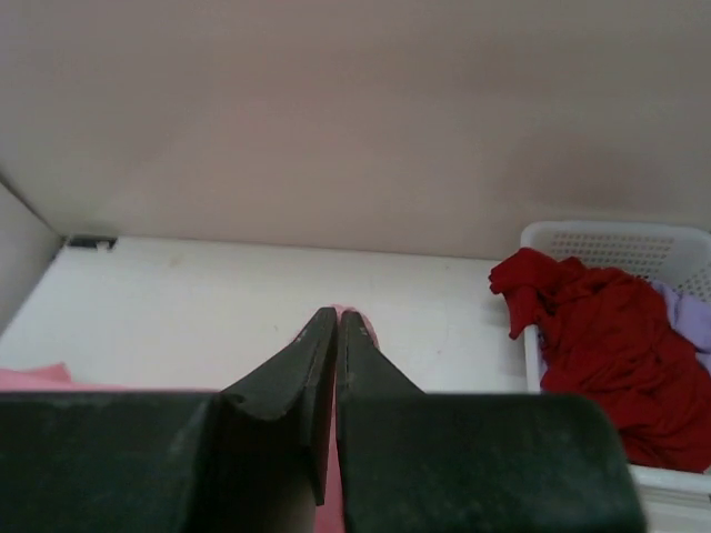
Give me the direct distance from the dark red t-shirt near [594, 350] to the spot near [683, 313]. 5.2 inches
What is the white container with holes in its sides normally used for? Holding laundry or other items
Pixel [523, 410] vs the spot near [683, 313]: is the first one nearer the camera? Yes
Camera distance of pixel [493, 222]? 26.1 inches
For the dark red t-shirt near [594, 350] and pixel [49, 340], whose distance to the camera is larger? Pixel [49, 340]
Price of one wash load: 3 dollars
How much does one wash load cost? One wash load costs 3 dollars.
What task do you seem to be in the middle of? Handling or folding laundry
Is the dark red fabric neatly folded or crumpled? Crumpled
